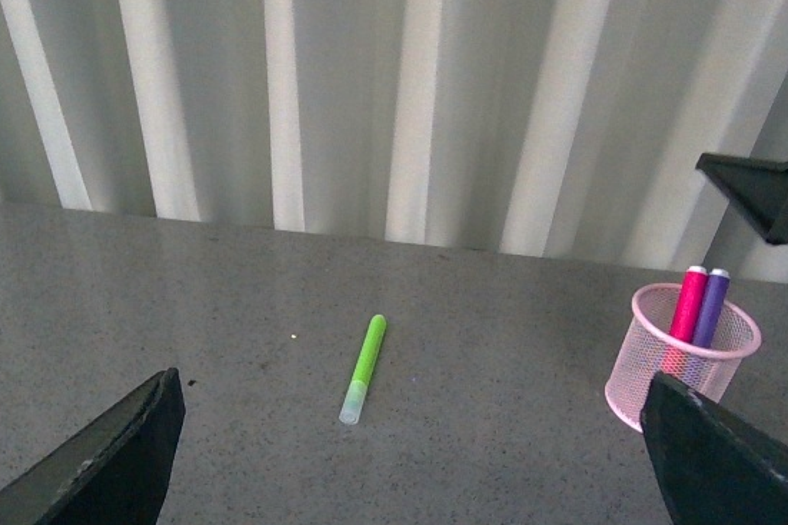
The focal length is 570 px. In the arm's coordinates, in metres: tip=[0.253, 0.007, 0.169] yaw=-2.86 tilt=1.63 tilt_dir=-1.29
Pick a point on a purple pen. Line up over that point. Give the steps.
Purple pen: pixel (714, 303)
Where the gripper would land: below the image
Offset right in the image ≈ 0.253 m
Offset up in the image ≈ 0.271 m
Image right, in the arm's axes = (cos(yaw), sin(yaw)) = (cos(-2.86), sin(-2.86)) = (-0.961, -0.278)
Image up, in the arm's axes = (-sin(yaw), cos(yaw)) = (0.278, -0.961)
Move = offset right × image right + offset up × image up = 0.253 × (-0.961, -0.278) + 0.271 × (0.278, -0.961) = (-0.168, -0.331) m
Target = tip + move = (0.253, 0.007) + (-0.168, -0.331) = (0.085, -0.324) m
Length of the move = √((-0.168)² + (-0.331)²) = 0.371 m
Lined up to begin with (within 0.02 m)? 0.371 ≥ 0.02, so no
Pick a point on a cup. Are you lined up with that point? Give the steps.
Cup: pixel (678, 359)
Where the gripper would land: below the image
Offset right in the image ≈ 0.231 m
Offset up in the image ≈ 0.257 m
Image right, in the arm's axes = (cos(yaw), sin(yaw)) = (cos(-2.86), sin(-2.86)) = (-0.961, -0.278)
Image up, in the arm's axes = (-sin(yaw), cos(yaw)) = (0.278, -0.961)
Move = offset right × image right + offset up × image up = 0.231 × (-0.961, -0.278) + 0.257 × (0.278, -0.961) = (-0.151, -0.311) m
Target = tip + move = (0.253, 0.007) + (-0.151, -0.311) = (0.102, -0.304) m
Length of the move = √((-0.151)² + (-0.311)²) = 0.346 m
Lined up (within 0.02 m)? 0.346 ≥ 0.02, so no
